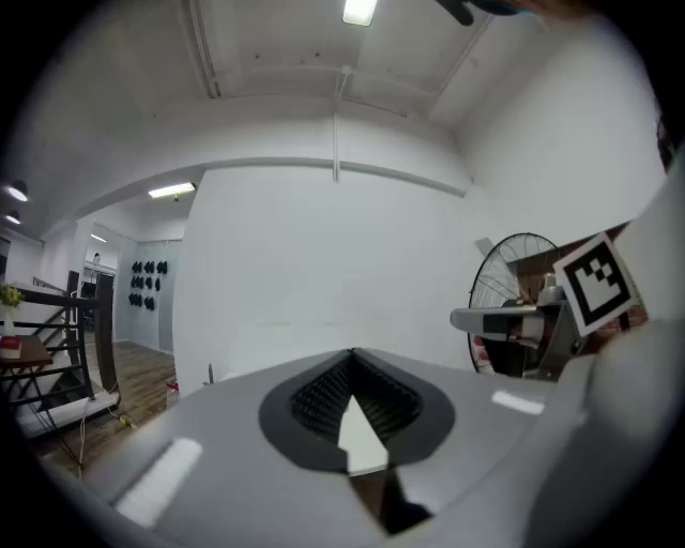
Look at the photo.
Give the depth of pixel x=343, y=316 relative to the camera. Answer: 85.1 cm
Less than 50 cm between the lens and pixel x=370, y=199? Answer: no
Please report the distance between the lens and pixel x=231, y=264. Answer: 79.7 cm
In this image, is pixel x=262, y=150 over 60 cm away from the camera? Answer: yes
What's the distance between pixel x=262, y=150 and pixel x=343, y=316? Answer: 125.5 cm
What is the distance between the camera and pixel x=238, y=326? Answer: 74.1 cm
